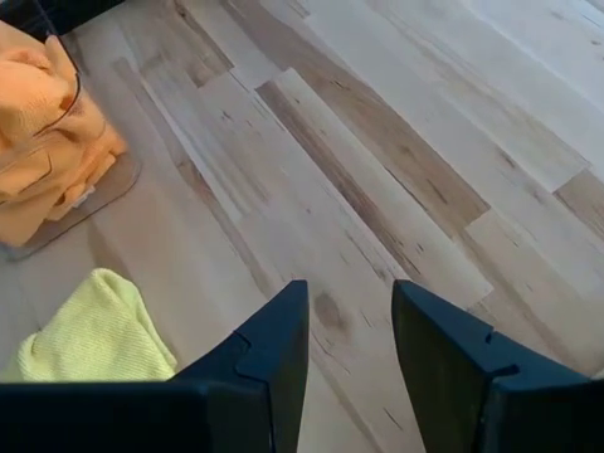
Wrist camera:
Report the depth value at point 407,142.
approx. 14.0 in

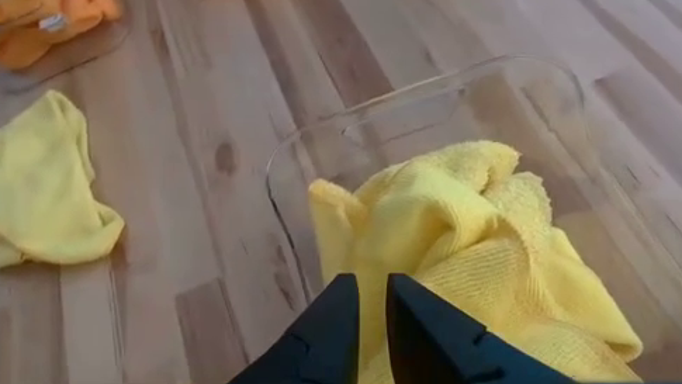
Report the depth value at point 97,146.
approx. 16.4 in

